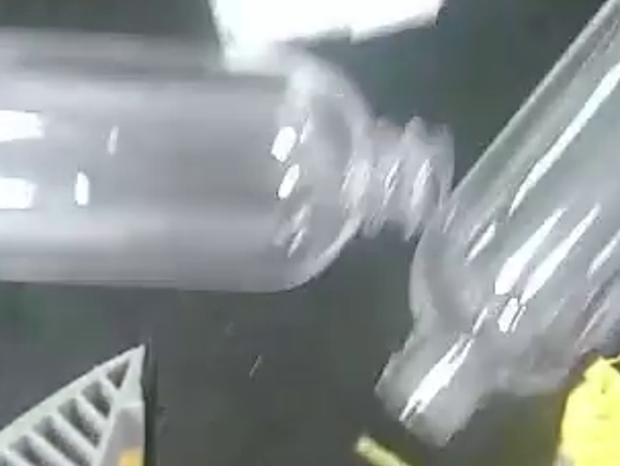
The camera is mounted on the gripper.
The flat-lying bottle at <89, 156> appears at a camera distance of 0.169 m.
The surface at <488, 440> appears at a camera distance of 0.211 m.
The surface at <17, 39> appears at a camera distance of 0.187 m.
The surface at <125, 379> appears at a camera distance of 0.120 m.
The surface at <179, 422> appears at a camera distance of 0.203 m.
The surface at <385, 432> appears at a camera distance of 0.208 m.
